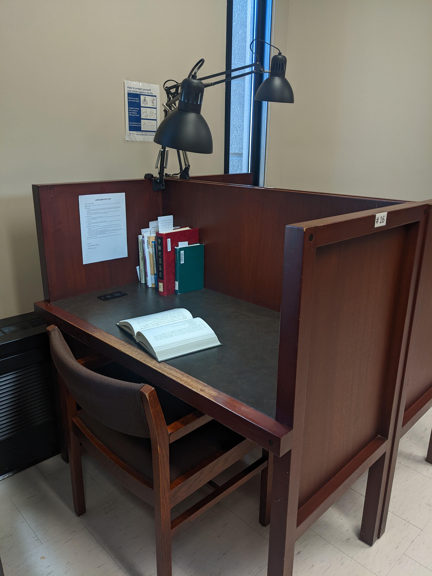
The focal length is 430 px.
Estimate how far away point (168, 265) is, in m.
1.707
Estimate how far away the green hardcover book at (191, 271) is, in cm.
172.8
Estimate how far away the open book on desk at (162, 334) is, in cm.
127.1
